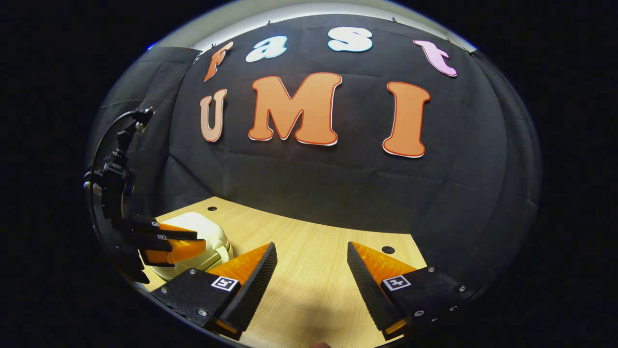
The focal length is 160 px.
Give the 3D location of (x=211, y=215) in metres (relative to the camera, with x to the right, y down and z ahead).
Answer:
(-0.477, 0.194, 0.612)

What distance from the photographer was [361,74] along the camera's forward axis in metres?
0.394

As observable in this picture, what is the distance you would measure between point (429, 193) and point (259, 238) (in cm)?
66.7

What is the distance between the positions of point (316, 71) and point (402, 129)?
1.249 feet

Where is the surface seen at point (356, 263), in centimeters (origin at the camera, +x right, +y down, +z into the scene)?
(3.9, 8.2, 11.2)

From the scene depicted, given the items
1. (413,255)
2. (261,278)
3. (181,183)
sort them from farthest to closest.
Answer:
(181,183)
(413,255)
(261,278)

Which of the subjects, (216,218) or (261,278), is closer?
(261,278)

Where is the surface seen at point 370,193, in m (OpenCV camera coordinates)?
(0.213, 0.058, 0.531)

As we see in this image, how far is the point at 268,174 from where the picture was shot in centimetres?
63.1

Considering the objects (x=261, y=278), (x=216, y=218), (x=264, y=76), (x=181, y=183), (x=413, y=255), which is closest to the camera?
(x=261, y=278)

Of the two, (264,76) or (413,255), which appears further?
(264,76)

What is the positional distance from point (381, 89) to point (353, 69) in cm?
12.9

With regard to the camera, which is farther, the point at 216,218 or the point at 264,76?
the point at 216,218

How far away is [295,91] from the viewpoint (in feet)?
1.565

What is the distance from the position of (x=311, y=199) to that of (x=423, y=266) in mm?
534

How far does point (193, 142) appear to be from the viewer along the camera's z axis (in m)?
0.719

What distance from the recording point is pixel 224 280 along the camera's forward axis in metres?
0.065

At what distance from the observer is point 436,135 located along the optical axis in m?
0.383

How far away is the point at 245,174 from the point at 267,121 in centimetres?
29.1

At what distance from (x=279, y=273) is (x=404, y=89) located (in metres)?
0.764

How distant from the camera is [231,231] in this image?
0.523 m

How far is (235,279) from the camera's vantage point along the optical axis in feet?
0.247

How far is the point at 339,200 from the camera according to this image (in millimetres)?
578
